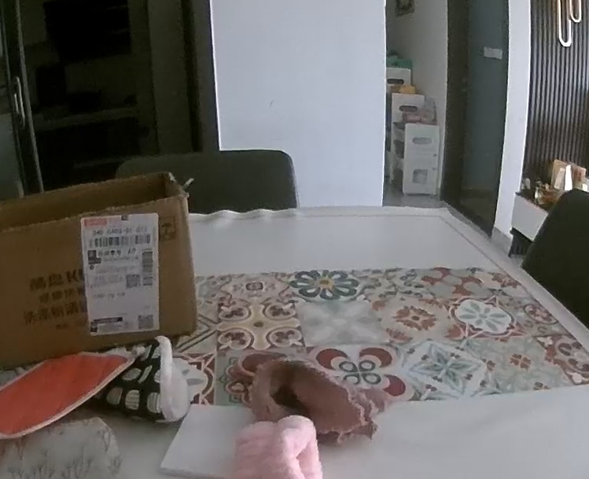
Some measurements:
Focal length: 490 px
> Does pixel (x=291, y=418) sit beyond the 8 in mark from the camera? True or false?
True.
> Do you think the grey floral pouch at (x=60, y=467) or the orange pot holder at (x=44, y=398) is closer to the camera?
The grey floral pouch sits closer.
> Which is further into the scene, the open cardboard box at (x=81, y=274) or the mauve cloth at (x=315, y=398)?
Farther: the open cardboard box
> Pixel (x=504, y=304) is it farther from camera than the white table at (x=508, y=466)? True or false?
True.
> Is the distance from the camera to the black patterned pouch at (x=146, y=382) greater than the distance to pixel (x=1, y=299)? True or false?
False.
